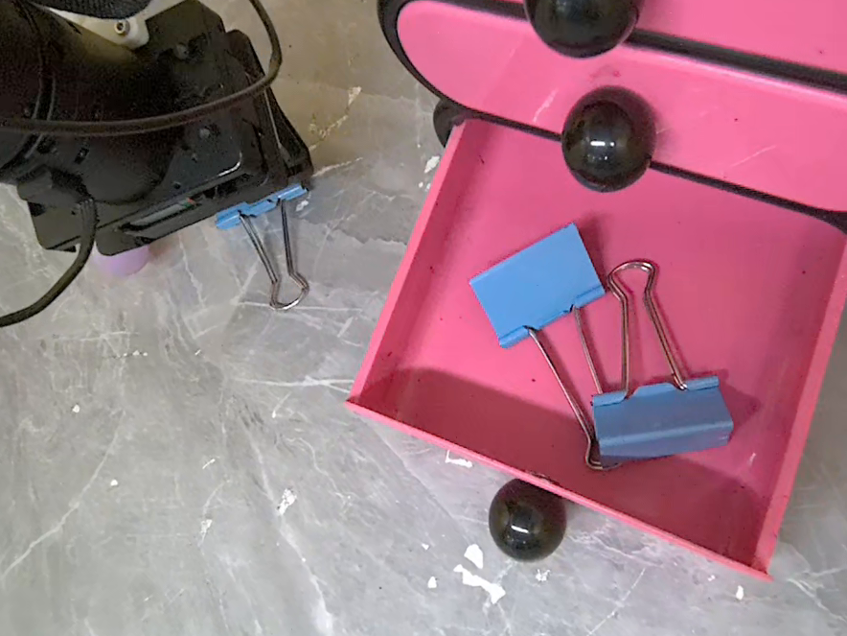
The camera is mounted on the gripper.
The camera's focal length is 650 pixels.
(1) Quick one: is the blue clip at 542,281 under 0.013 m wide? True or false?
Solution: false
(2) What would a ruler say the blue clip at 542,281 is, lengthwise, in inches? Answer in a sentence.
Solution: The length of the blue clip at 542,281 is about 1.9 in.
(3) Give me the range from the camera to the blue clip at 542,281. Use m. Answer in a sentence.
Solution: In this image, the depth of the blue clip at 542,281 is roughly 0.279 m.
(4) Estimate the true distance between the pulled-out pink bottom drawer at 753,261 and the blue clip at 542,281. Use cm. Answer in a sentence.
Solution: Going straight from the pulled-out pink bottom drawer at 753,261 to the blue clip at 542,281 covers 8.9 cm.
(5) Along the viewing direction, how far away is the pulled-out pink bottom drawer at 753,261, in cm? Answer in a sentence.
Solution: The pulled-out pink bottom drawer at 753,261 has a depth from the camera of 27.4 cm.
